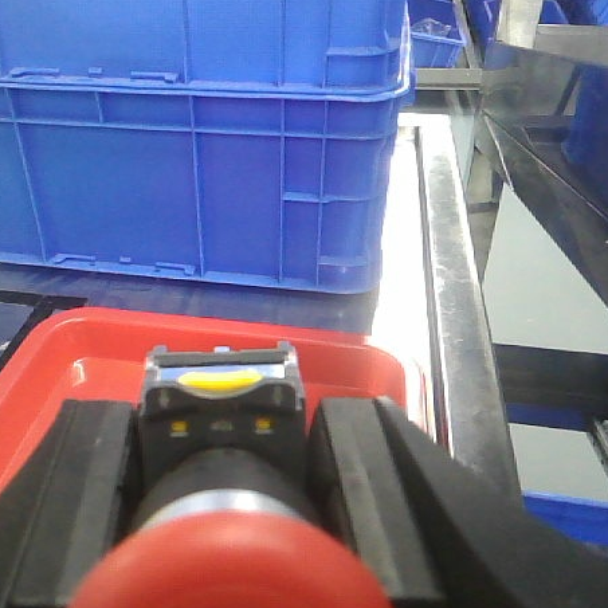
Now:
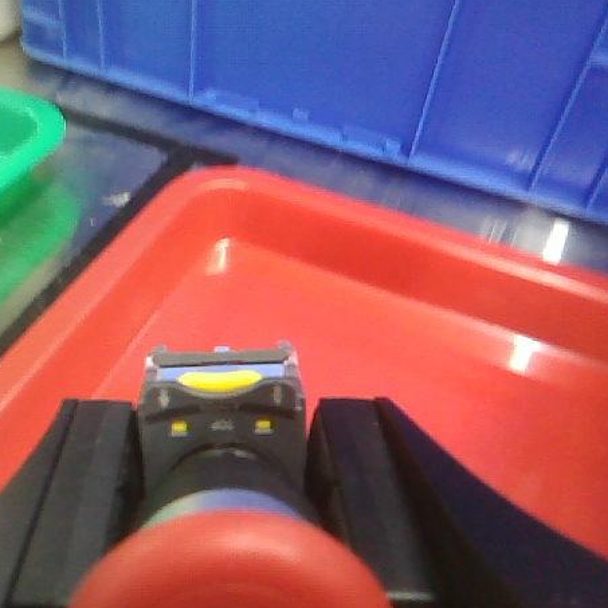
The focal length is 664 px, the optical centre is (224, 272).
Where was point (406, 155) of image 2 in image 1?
[198, 274]
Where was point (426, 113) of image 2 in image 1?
[203, 244]
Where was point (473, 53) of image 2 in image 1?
[218, 204]
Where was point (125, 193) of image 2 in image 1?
[6, 341]
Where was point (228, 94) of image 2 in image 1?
[72, 255]
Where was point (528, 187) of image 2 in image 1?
[278, 280]
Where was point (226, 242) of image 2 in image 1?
[83, 360]
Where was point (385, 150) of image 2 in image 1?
[186, 274]
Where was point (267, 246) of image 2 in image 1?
[110, 355]
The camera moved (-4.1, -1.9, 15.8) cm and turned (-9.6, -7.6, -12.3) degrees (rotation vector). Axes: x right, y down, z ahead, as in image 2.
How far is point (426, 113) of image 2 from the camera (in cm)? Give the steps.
In image 1: (203, 244)
Lens distortion: small
Corrected for the turn = (203, 244) rotated by (9.6, 7.6, 12.3) degrees = (310, 137)
Disparity in x = 310 - 426 = -116 px
Pixels from centre = 310 - 224 = 86 px
Depth = (focal length × move right - pixels from centre × move ahead) / disparity = (664 × (-4.1) - 86 × 15.8) / (-116) = (-2722.4 - 1358.8) / (-116) = -4081.2 / (-116) = 35.2 cm
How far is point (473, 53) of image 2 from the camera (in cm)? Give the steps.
In image 1: (218, 204)
Lens distortion: small
Corrected for the turn = (218, 204) rotated by (9.6, 7.6, 12.3) degrees = (335, 98)
Disparity in x = 335 - 473 = -138 px
Pixels from centre = 335 - 224 = 111 px
Depth = (focal length × move right - pixels from centre × move ahead) / disparity = (664 × (-4.1) - 111 × 15.8) / (-138) = (-2722.4 - 1753.8) / (-138) = -4476.2 / (-138) = 32.4 cm
